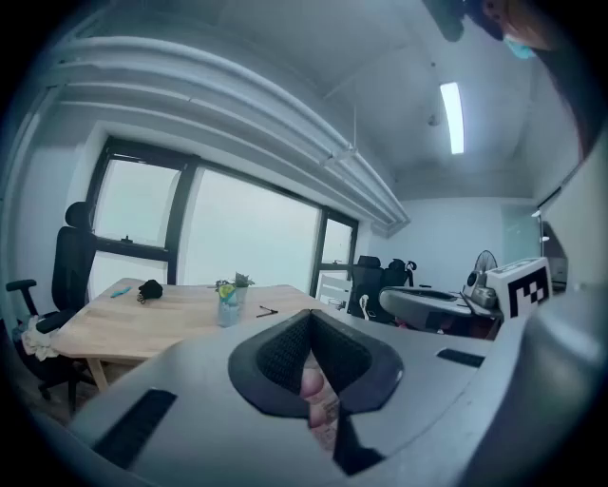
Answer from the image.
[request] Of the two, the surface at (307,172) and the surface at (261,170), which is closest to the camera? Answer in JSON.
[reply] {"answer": "surface at (261,170)"}
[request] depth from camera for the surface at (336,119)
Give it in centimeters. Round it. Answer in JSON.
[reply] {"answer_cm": 165}
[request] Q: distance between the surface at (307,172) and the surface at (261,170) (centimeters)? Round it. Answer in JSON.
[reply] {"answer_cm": 50}
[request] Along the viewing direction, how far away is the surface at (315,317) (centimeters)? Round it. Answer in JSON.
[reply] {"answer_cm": 10}
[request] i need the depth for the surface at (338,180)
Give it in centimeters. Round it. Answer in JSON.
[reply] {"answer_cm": 168}
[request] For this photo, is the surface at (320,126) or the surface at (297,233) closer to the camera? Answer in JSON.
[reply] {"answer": "surface at (320,126)"}
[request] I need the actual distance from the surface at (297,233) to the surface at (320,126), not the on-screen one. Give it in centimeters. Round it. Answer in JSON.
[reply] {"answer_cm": 124}
